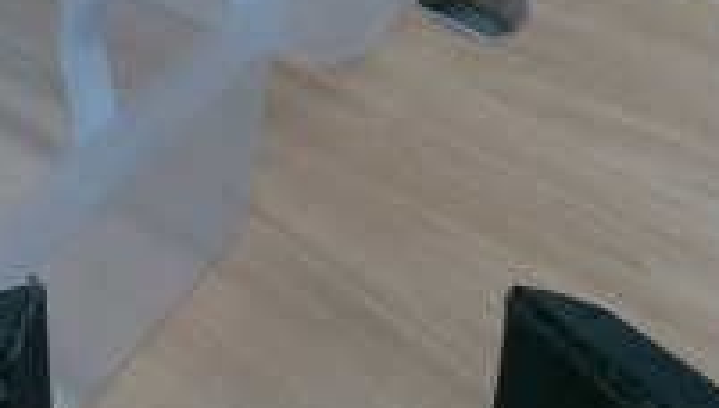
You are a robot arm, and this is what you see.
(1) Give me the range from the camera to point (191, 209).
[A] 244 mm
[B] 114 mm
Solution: A
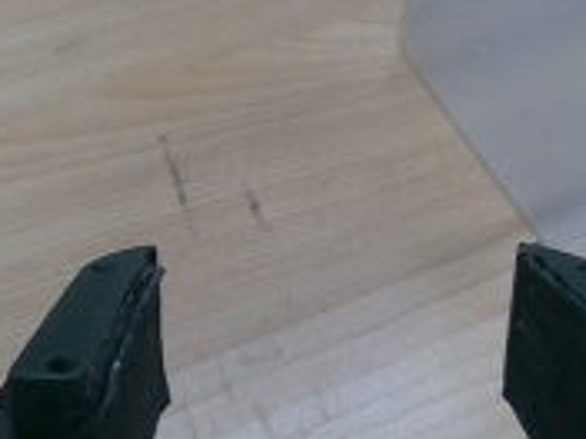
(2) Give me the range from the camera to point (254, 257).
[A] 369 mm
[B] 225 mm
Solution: B
